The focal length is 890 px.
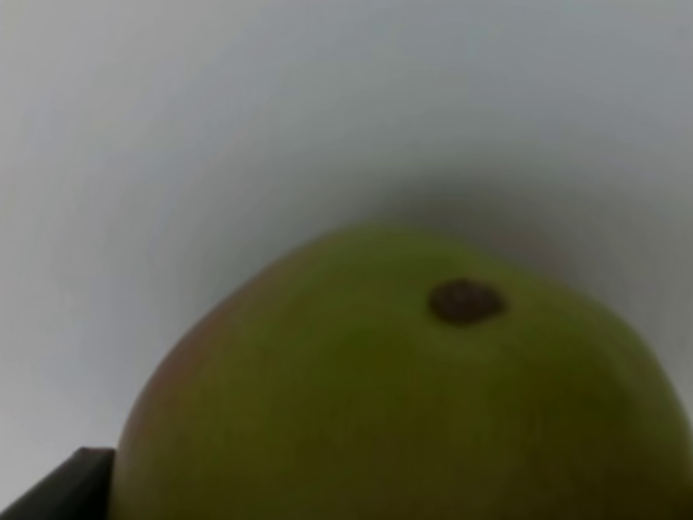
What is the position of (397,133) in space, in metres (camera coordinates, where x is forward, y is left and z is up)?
(0.141, -0.008, 0.020)

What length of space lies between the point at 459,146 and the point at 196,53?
0.04 metres

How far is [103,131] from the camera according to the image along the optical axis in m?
0.14

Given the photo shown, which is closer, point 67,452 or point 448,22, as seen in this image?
point 448,22

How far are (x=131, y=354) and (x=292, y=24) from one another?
0.06 meters

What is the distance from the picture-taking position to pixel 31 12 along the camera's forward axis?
138 mm

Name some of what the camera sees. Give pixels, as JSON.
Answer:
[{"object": "pear", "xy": [403, 401]}]

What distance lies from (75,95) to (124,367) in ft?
0.15

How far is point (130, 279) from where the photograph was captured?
0.15 m

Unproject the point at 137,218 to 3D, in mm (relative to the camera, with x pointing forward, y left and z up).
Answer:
(148, 34, 7)

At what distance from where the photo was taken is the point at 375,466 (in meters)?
0.09

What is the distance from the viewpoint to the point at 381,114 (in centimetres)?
14.0

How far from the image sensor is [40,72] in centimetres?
14.1

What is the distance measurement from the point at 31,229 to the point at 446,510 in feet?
0.31

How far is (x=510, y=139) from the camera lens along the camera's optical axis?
140 mm

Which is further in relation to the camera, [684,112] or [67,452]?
[67,452]

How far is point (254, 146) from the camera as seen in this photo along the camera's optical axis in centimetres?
14.3
